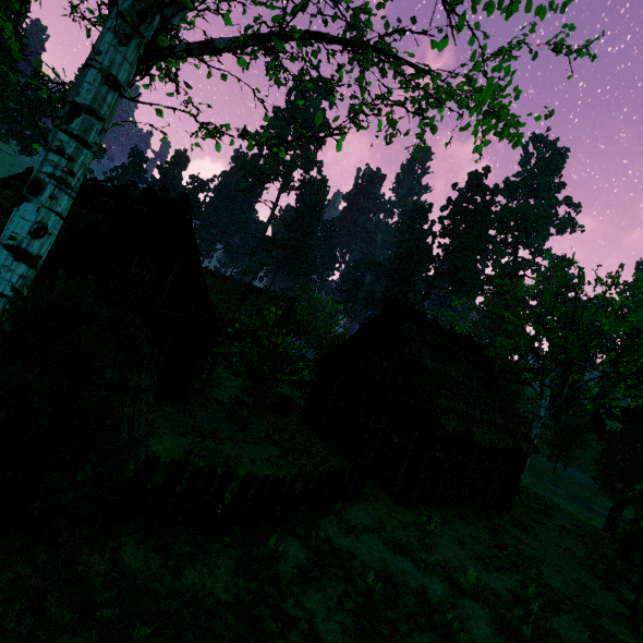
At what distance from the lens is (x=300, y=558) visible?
7.95 m

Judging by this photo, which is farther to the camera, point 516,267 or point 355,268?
point 355,268

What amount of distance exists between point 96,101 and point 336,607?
9.53 m

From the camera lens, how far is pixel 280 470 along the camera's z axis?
40.6 feet

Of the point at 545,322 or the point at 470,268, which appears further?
the point at 545,322

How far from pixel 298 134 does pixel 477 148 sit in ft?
235

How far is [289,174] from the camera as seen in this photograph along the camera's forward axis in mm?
66098

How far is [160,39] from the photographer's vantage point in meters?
5.13

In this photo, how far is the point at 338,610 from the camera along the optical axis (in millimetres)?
6831

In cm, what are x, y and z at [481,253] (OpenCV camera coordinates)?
(2745, -1186, 6010)

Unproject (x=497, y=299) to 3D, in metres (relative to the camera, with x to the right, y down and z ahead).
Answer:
(30.00, -3.94, 59.84)

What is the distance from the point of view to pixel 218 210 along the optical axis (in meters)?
77.8

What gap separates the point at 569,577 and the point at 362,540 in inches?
339

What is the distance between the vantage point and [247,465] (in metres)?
12.0

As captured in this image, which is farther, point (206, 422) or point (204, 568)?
point (206, 422)

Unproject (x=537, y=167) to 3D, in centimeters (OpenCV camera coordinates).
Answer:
(4031, -2890, 6476)

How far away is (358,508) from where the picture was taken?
11.7 m

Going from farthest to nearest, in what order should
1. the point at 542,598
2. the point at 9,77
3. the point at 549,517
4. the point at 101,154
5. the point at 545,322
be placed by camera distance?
the point at 545,322, the point at 101,154, the point at 9,77, the point at 549,517, the point at 542,598

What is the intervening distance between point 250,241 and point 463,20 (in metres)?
77.1

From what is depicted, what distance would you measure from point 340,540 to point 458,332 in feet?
50.0

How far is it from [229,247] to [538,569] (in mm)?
74825

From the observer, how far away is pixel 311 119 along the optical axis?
222 feet

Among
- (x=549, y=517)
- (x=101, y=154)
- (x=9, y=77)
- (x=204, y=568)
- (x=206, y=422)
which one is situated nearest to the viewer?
(x=204, y=568)
